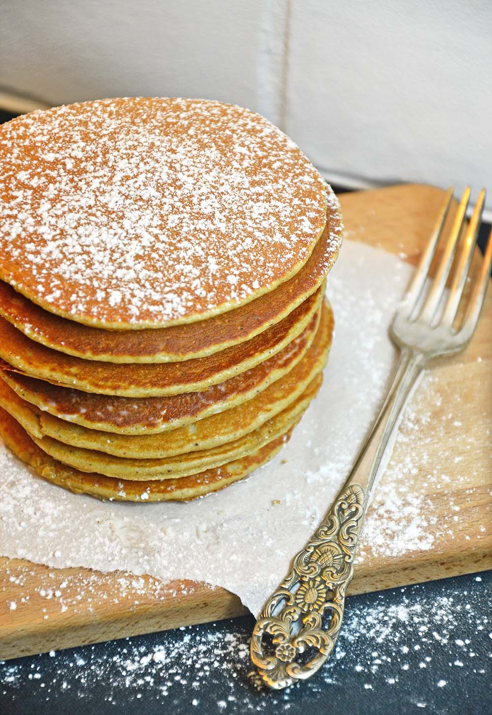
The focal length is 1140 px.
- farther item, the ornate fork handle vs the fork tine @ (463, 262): The fork tine
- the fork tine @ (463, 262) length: 48 millimetres
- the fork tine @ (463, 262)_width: 4 millimetres
